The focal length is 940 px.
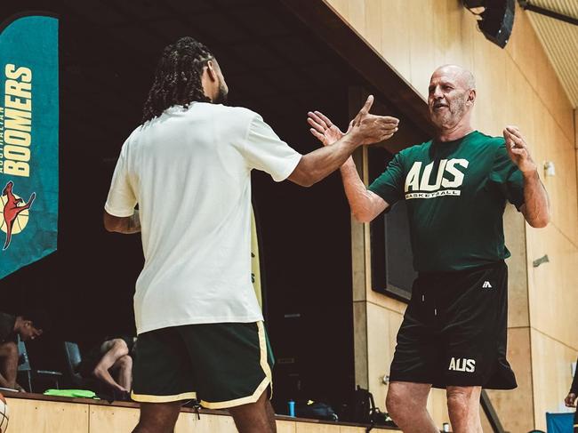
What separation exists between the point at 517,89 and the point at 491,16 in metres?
3.41

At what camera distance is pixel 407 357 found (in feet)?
12.8

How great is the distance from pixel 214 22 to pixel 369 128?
24.1 feet

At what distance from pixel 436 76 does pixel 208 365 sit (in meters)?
1.82

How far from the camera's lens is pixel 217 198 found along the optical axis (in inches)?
120

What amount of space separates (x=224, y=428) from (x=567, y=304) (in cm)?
1257

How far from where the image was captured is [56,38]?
7121mm

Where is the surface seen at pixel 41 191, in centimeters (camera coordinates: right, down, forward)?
(-174, -18, 662)

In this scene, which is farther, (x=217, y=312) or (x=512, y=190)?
(x=512, y=190)

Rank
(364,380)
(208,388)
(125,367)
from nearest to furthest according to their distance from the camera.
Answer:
1. (208,388)
2. (125,367)
3. (364,380)

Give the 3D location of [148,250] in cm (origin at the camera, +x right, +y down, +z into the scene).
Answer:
(-47, 11, 314)

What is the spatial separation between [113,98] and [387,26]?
4637mm

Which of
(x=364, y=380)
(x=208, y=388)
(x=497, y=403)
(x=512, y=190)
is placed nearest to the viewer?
(x=208, y=388)

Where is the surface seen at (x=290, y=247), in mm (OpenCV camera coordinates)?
(18, 431, 13016)

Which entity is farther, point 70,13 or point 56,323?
point 56,323

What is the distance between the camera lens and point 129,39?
11.1 m

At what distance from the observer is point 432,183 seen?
13.1ft

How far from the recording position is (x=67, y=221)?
15.5 meters

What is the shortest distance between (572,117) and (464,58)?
31.3 ft

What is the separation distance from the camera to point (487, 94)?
13.4m

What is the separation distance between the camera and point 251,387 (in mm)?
2930

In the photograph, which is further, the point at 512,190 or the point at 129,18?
the point at 129,18

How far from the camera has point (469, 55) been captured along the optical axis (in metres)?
12.7
